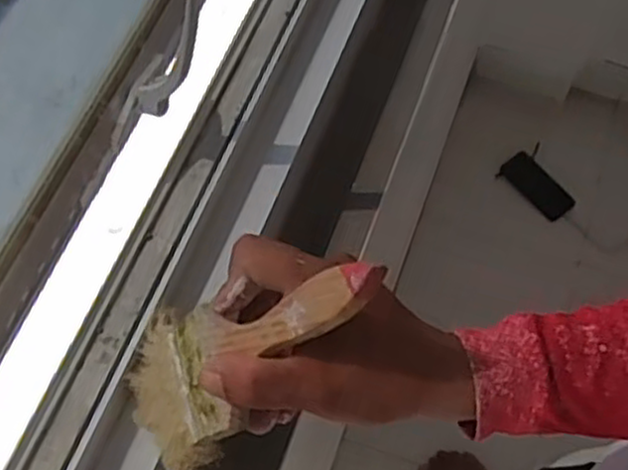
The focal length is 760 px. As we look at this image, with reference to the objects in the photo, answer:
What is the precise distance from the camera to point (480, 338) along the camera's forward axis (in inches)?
14.94

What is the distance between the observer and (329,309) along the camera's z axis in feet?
1.06

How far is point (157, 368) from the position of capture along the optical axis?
0.41 meters

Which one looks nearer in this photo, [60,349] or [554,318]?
[554,318]

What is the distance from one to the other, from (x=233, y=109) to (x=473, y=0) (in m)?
1.09

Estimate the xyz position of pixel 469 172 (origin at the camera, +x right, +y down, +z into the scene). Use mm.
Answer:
(323, -130, 1572)

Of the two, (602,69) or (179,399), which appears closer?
(179,399)

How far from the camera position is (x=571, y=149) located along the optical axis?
1.62m

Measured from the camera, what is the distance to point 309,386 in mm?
351

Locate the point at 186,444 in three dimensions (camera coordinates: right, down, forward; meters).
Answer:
(-0.067, 0.110, 0.395)

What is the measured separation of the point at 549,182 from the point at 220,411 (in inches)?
53.17

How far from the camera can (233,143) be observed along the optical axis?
49.4cm

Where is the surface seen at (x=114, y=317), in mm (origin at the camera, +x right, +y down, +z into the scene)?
(-119, 50, 456)

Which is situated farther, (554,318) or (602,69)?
(602,69)

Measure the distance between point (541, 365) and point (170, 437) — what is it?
19.6 centimetres

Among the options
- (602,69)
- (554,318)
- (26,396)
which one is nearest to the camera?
(554,318)

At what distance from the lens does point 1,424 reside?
4.646 ft

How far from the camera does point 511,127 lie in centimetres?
163.0

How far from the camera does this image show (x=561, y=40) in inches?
61.75

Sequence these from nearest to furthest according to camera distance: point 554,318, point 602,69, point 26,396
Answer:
point 554,318 < point 26,396 < point 602,69

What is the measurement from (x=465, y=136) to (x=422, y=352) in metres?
1.28

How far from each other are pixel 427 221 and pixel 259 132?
99.0 centimetres

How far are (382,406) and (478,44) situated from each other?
136.8 centimetres
